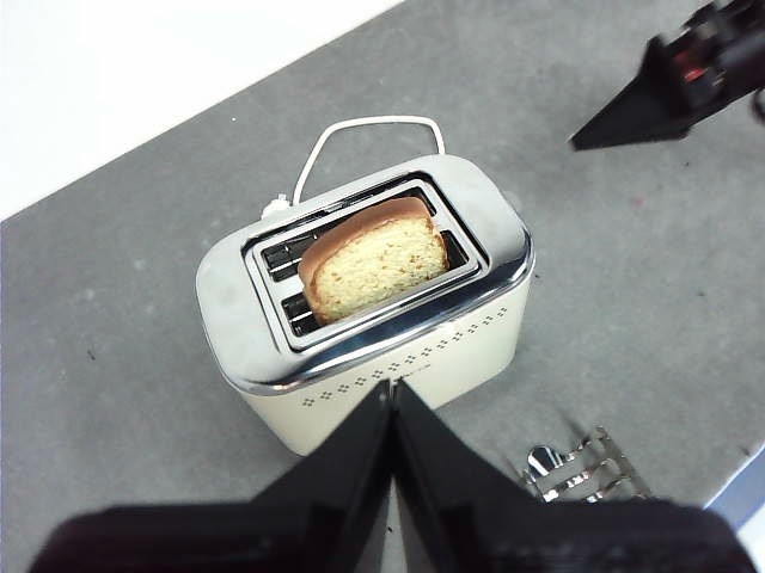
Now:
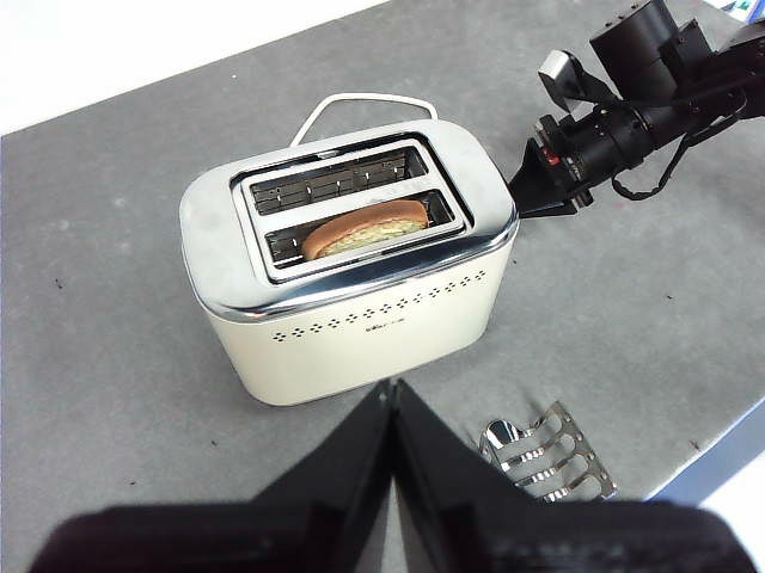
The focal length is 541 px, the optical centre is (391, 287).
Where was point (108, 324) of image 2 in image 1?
[143, 389]
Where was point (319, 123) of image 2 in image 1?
[323, 156]
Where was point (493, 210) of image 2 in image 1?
[507, 245]
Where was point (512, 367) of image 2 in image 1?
[547, 388]
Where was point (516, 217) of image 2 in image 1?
[532, 247]
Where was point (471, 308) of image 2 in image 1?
[497, 341]
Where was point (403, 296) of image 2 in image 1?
[426, 345]
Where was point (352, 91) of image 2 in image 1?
[351, 117]
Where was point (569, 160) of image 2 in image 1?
moved
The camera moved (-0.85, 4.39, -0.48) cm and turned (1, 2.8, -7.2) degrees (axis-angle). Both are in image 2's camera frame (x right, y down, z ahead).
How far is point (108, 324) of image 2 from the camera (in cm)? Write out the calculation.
In image 1: (143, 389)
Lens distortion: small
With the camera's turn undone = (143, 389) rotated by (-1, -2.8, 7.2) degrees = (98, 367)
Shift in y = 367 − 324 = 43 px
Pixels from centre = 367 − 287 = 80 px
Depth = (focal length × move down − pixels from centre × move ahead) ÷ shift = (541 × 4.39 − 80 × (-0.48)) ÷ 43 = (2374.99 − (-38.4)) ÷ 43 = 2413.39 ÷ 43 = 56.1 cm
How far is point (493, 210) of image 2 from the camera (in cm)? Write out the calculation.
In image 1: (507, 245)
Lens distortion: small
With the camera's turn undone = (507, 245) rotated by (-1, -2.8, 7.2) degrees = (483, 268)
Shift in y = 268 − 210 = 58 px
Pixels from centre = 268 − 287 = -19 px
Depth = (focal length × move down − pixels from centre × move ahead) ÷ shift = (541 × 4.39 − (-19) × (-0.48)) ÷ 58 = (2374.99 − 9.12) ÷ 58 = 2365.87 ÷ 58 = 40.8 cm
